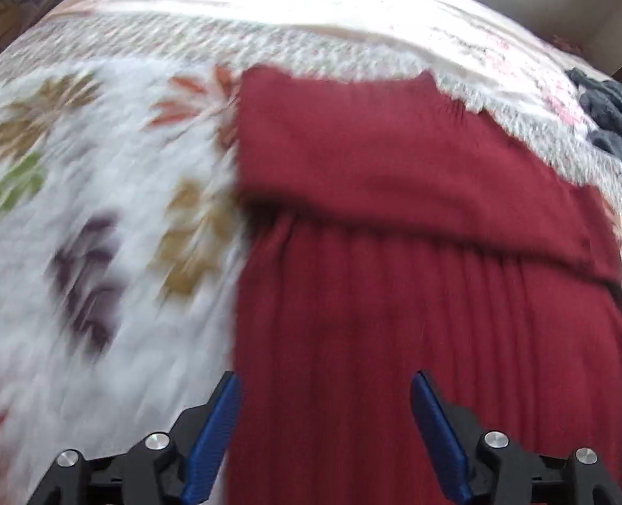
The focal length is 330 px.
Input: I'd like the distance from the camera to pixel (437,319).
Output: 19.8 cm from the camera.
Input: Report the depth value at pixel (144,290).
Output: 15.7 cm.
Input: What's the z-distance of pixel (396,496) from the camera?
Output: About 13.9 cm from the camera.
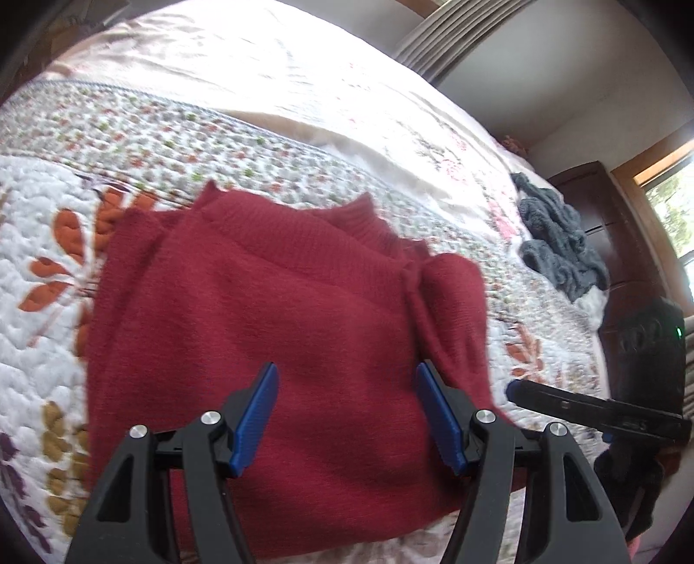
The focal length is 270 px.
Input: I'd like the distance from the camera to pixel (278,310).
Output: 19.1 cm from the camera.
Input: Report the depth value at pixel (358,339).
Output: 21.3 cm.
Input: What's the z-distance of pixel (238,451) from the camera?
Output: About 6.6 cm from the camera.
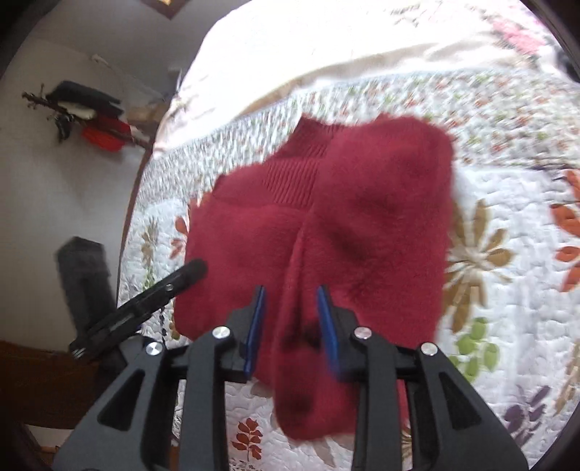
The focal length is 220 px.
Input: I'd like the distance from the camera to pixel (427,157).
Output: 16.6 cm from the camera.
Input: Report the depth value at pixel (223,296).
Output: 27.2 cm.
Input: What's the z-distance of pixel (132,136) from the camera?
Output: About 147.9 cm from the camera.
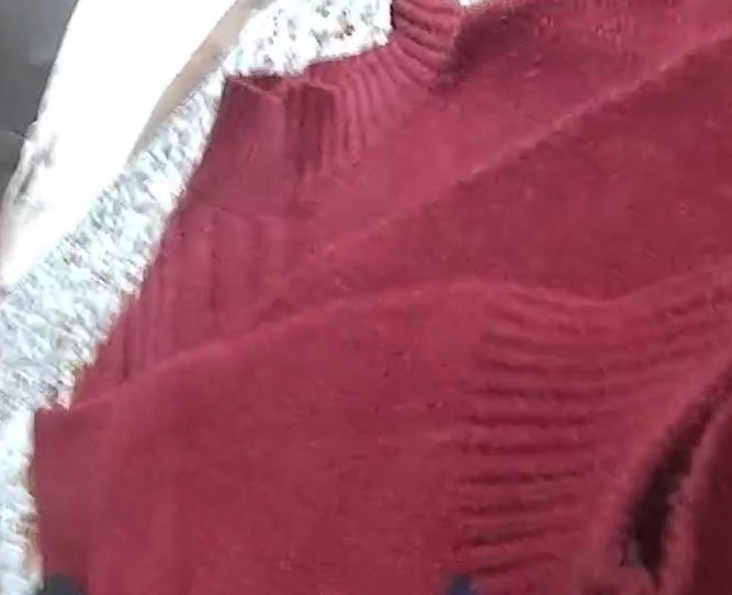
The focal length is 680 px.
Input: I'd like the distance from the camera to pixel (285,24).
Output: 35.8 cm from the camera.
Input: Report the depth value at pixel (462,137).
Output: 20.9 cm.
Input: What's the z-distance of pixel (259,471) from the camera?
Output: About 20.4 cm from the camera.
